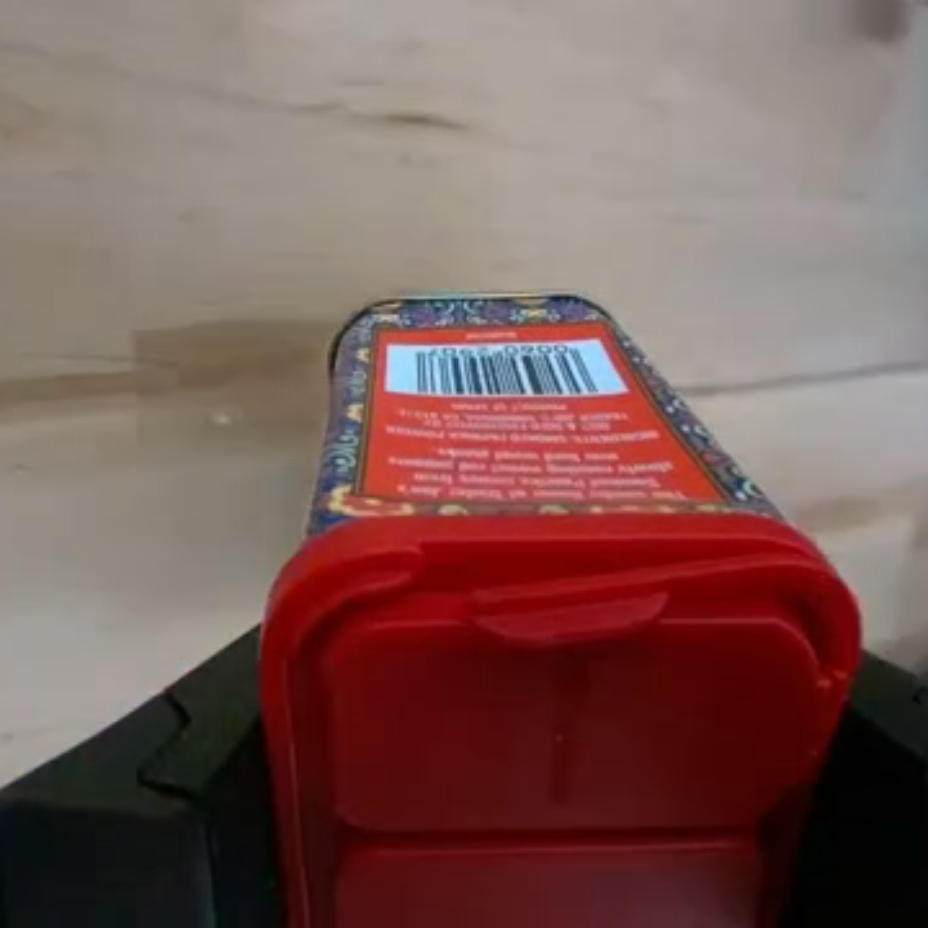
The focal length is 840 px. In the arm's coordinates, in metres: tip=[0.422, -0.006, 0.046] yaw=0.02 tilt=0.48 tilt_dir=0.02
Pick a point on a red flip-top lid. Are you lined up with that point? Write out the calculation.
Red flip-top lid: at (555, 681)
Going straight down, the gripper lands at: (344, 478)
Offset right in the image ≈ -0.021 m (measured parallel to the ground, though from here the point appears right of the landing spot)
Offset up in the image ≈ 0.019 m (measured parallel to the ground, though from here the point appears below the landing spot)
Image right, in the arm's axes = (cos(yaw), sin(yaw)) = (cos(0.02), sin(0.02)) = (1.000, 0.020)
Image up, in the arm's axes = (-sin(yaw), cos(yaw)) = (-0.020, 1.000)
Move = offset right * image right + offset up * image up = -0.021 * (1.000, 0.020) + 0.019 * (-0.020, 1.000) = (-0.021, 0.019) m
New position = tip + move = (0.422, -0.006) + (-0.021, 0.019) = (0.401, 0.013) m
Length of the move = sqrt((-0.021)^2 + 0.019^2) = 0.028 m
Lined up (within 0.02 m)? 0.028 >= 0.02, so no
